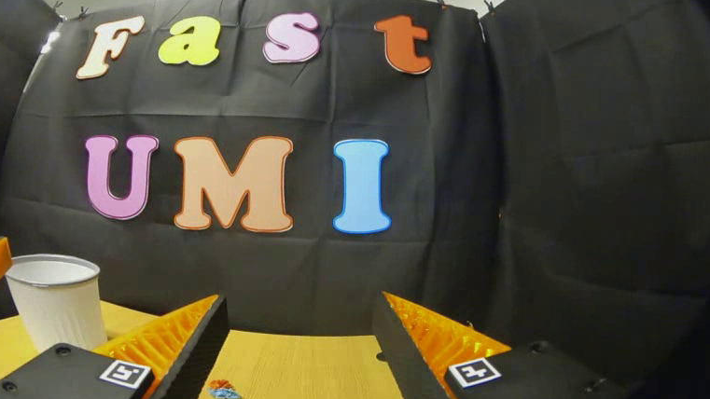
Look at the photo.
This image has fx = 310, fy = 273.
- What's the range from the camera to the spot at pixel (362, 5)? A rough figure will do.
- Estimated at 82 cm.
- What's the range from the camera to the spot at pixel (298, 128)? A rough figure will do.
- Estimated at 78 cm.
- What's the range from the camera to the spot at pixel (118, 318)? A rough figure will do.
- Estimated at 62 cm.
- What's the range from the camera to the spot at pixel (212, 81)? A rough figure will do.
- Estimated at 76 cm.
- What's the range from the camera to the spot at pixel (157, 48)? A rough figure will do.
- Estimated at 72 cm.
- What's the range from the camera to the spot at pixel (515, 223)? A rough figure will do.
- Estimated at 80 cm.
